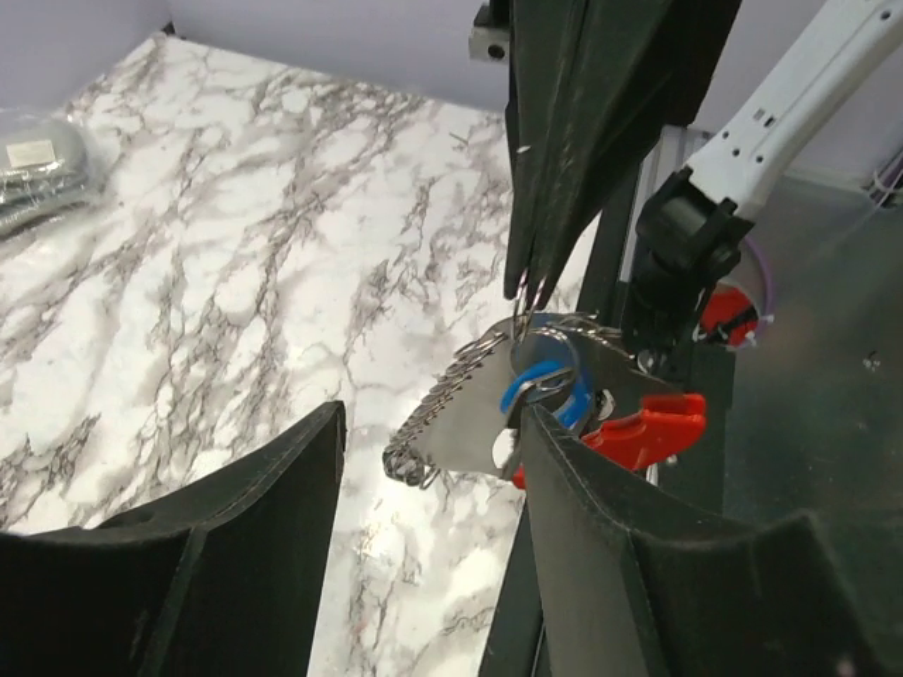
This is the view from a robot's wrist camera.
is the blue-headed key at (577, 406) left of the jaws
no
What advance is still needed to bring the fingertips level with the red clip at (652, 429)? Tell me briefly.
The red clip at (652, 429): 1.7 cm.
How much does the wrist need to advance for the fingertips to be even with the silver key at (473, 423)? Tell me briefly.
1.9 cm in the pointing direction.
